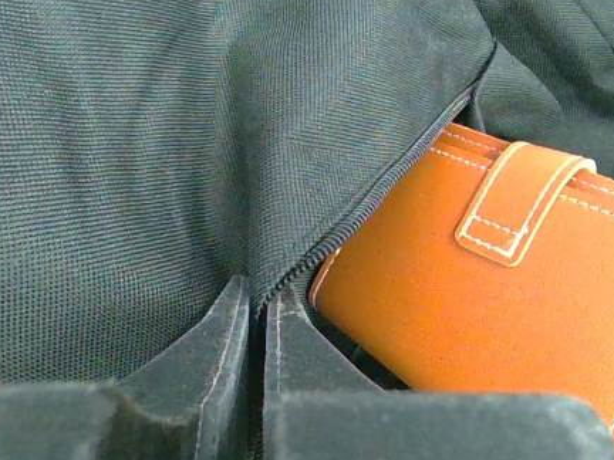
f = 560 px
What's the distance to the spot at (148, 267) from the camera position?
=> 14.3cm
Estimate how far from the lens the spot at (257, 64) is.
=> 15.8cm
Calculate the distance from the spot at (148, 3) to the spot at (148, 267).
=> 7.6cm
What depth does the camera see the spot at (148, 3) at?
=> 15.6cm
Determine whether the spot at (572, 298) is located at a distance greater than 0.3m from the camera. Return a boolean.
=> false
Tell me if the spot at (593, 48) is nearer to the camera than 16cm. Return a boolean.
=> false
